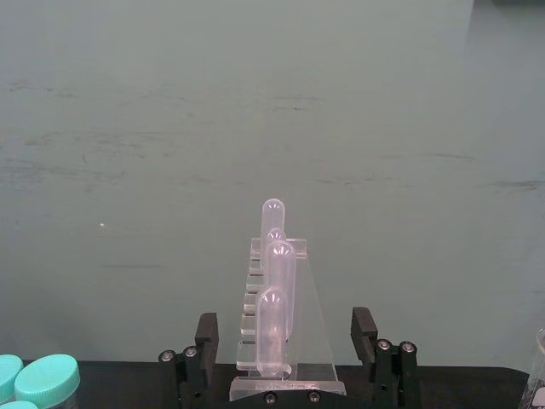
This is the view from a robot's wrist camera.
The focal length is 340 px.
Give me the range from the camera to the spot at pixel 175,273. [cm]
Roughly 66 centimetres from the viewpoint.

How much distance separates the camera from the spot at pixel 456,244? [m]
Its depth is about 0.64 metres.

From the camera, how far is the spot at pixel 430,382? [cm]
Roughly 36 centimetres from the viewpoint.

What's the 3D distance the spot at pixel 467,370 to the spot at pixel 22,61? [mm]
758 millimetres

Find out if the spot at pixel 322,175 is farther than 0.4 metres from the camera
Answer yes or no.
yes

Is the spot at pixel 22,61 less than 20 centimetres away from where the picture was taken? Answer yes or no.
no

